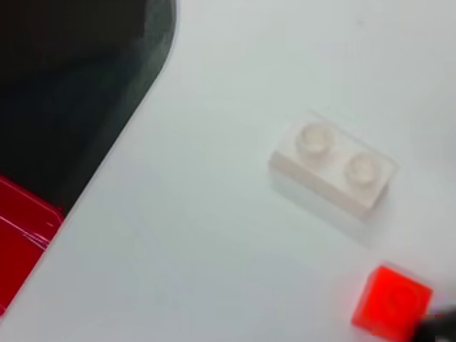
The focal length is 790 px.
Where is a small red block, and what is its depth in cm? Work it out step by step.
Position in the image: (388, 302)
Endpoints: (376, 336), (406, 275)
Size in pixels = sqrt((406 - 376)**2 + (336 - 275)**2) = 68 px
True size ~ 1.8 cm
Distance = focal length * true size / size in pixels = 790 * 1.8 / 68 = 20.9 cm
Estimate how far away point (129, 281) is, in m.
0.21
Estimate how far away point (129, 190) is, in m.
0.22
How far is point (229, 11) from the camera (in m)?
0.24
